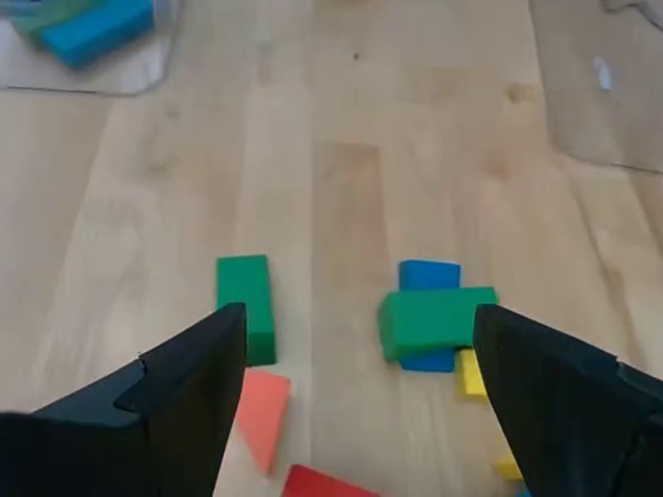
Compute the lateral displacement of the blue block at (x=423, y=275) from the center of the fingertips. 1.8 inches to the right, approximately.
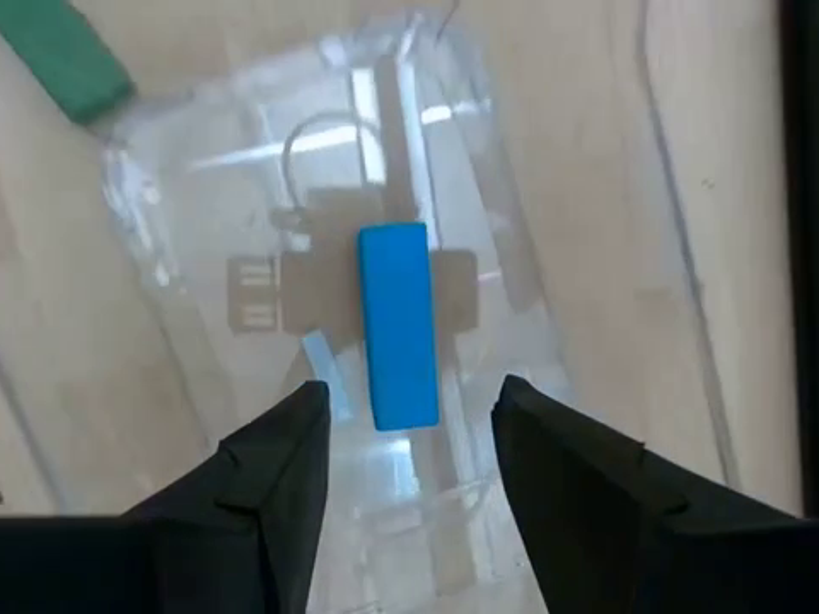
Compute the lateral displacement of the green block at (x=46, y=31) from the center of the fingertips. 4.6 inches to the left, approximately.
